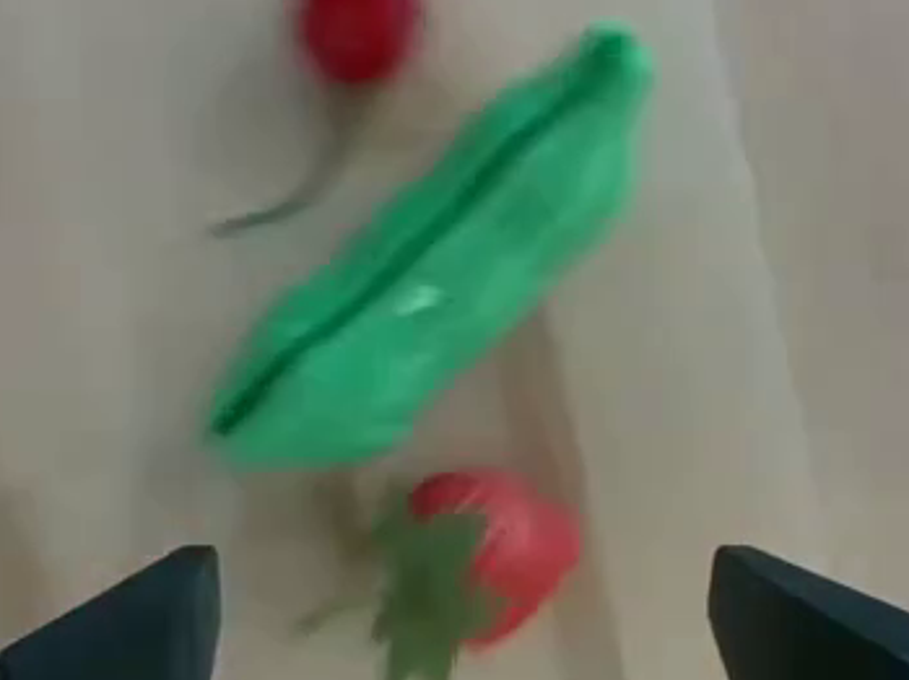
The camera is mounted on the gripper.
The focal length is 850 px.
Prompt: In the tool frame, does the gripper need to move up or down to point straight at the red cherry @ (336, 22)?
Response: up

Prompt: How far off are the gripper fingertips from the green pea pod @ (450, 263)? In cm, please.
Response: around 5.8cm

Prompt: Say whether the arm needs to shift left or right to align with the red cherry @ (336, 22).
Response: left

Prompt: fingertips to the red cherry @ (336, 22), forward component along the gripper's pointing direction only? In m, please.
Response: around 0.072m

